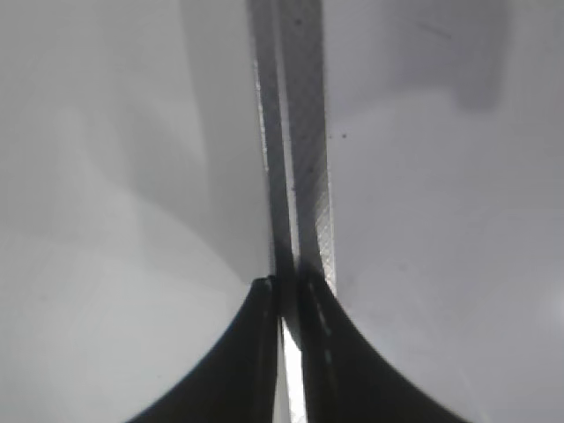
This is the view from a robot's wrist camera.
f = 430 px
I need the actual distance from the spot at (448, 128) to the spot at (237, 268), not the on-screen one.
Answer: 0.069 metres.
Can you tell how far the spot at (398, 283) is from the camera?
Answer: 0.126 metres.
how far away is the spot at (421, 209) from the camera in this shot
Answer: 0.120 metres.
